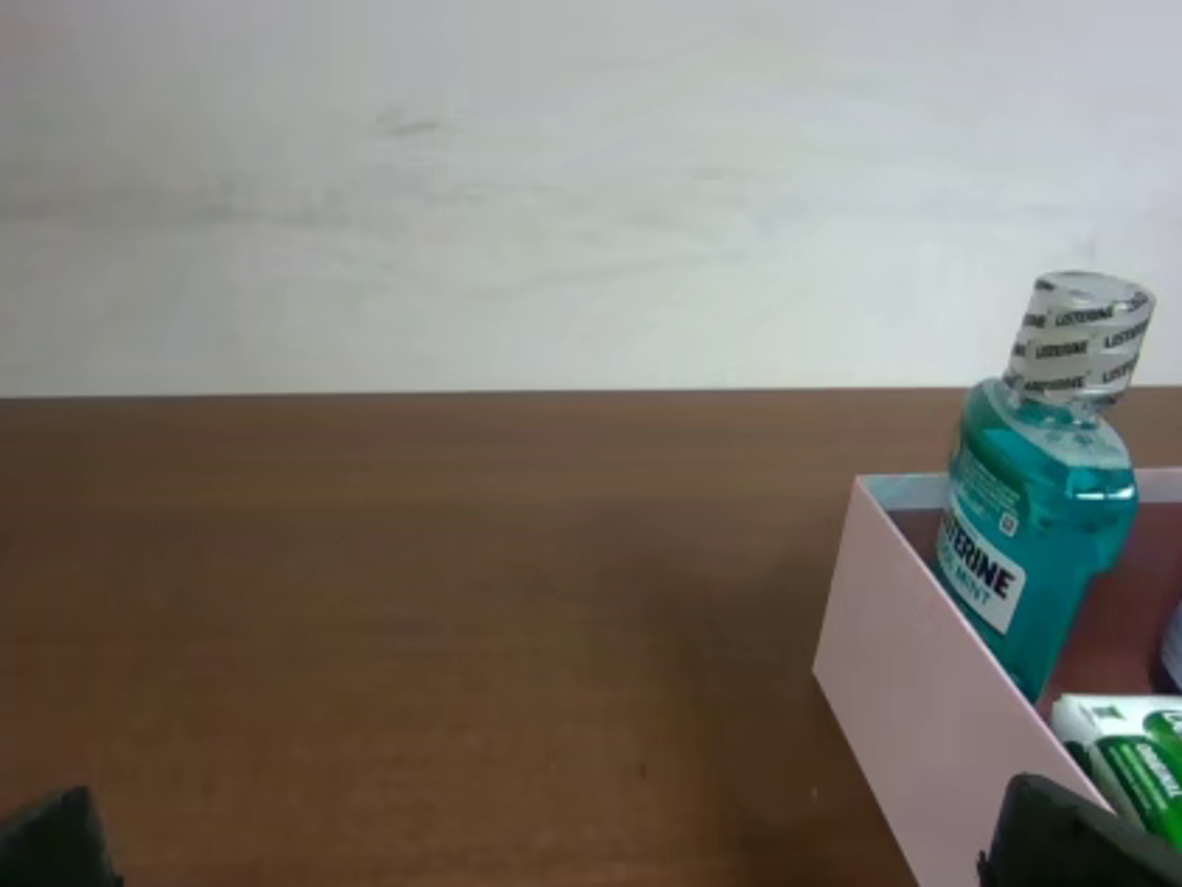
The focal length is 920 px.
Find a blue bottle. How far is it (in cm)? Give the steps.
Position in the image: (1040, 515)
Edge pixels: (953, 468), (1136, 499)
Size in the image = √((1136 − 953)² + (499 − 468)²) = 186 px
Real size ≈ 5.4 cm
Distance = focal length × real size ÷ size in the image = 920 × 5.4 ÷ 186 = 26.7 cm
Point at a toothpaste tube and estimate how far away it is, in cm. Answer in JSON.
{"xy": [1152, 745], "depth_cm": 30.2}
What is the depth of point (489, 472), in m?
0.52
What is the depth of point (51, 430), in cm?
55.4
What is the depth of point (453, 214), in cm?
55.8
